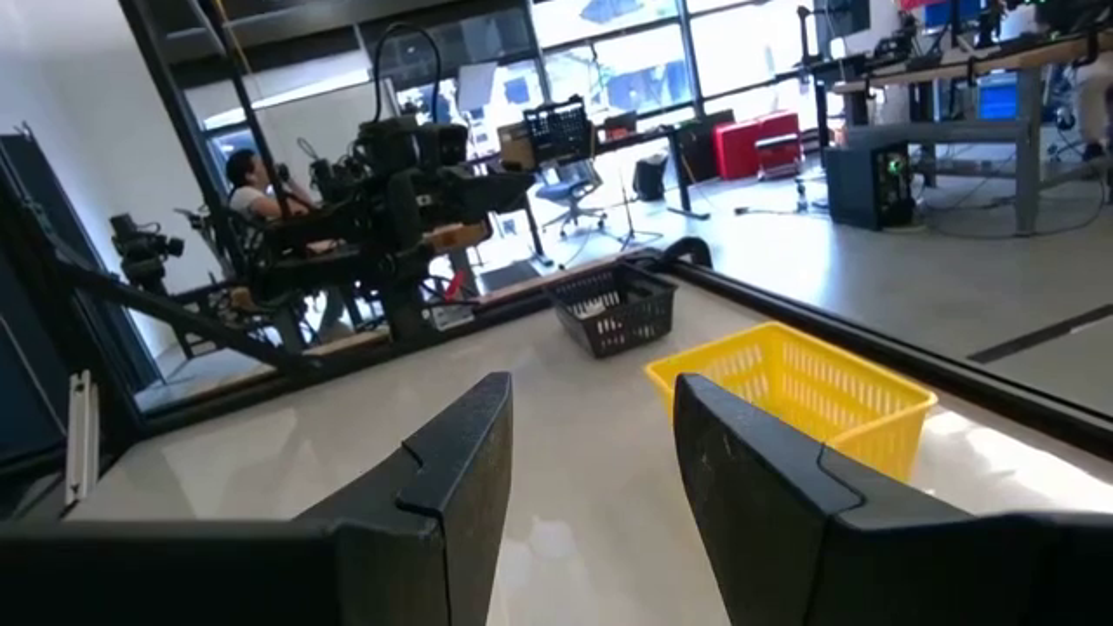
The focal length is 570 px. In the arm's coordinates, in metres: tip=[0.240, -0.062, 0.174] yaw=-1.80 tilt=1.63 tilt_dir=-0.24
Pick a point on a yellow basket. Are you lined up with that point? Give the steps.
Yellow basket: at (853, 406)
Spot straight below the gripper: below the image
Gap right in the image: about 0.150 m
Gap up in the image: about 0.231 m
Image right, in the arm's axes = (cos(yaw), sin(yaw)) = (cos(-1.80), sin(-1.80)) = (-0.227, -0.974)
Image up, in the arm's axes = (-sin(yaw), cos(yaw)) = (0.974, -0.227)
Move = gap right * image right + gap up * image up = 0.150 * (-0.227, -0.974) + 0.231 * (0.974, -0.227) = (0.191, -0.199) m
New position = tip + move = (0.240, -0.062) + (0.191, -0.199) = (0.431, -0.261) m
Distance to move = sqrt(0.191^2 + (-0.199)^2) = 0.276 m
Lined up (within 0.02 m)? 0.276 >= 0.02, so no
